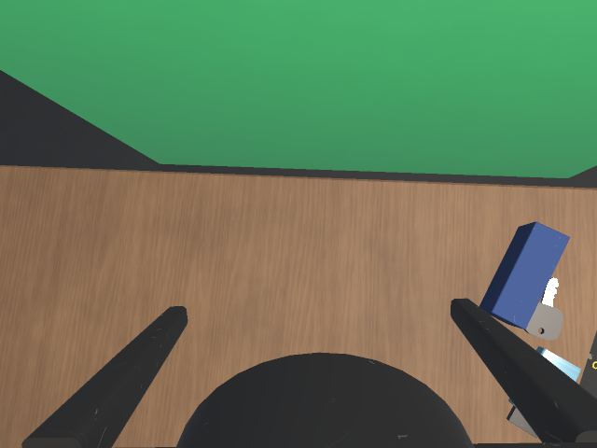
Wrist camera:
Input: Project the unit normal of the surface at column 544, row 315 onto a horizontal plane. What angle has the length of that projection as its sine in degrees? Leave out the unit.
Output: 0
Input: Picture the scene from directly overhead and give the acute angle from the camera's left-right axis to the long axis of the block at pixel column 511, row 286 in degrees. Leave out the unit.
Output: 62
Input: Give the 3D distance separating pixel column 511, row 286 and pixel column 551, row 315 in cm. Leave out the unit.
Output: 4.4
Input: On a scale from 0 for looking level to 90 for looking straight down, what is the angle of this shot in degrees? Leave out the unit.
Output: 79
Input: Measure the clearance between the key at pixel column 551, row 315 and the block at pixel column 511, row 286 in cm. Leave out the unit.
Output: 0.6
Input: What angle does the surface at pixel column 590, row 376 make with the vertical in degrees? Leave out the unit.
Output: 76
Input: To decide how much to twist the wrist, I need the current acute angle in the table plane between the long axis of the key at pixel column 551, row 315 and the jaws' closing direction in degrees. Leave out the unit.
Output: 69
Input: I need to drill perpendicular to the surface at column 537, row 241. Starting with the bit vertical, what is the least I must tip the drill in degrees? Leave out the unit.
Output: 0
